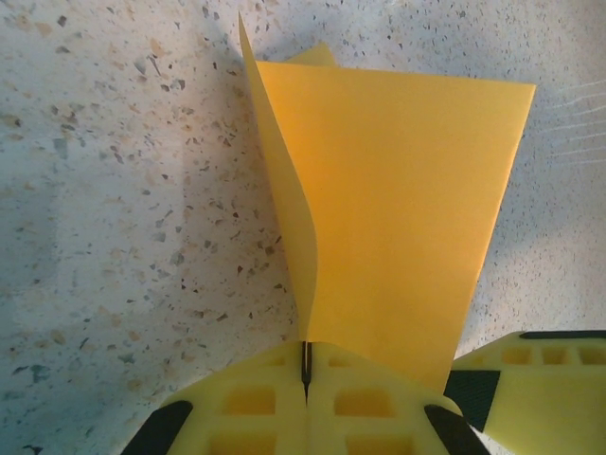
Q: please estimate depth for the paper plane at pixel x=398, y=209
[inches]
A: ~4.4 inches
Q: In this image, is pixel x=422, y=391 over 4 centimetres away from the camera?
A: yes
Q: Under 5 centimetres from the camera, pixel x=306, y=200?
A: no
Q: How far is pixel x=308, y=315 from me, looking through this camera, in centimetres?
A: ~11.5 centimetres
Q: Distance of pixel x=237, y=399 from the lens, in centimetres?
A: ~7.0 centimetres
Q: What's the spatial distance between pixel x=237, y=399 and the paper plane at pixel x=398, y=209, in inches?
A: ~2.7 inches
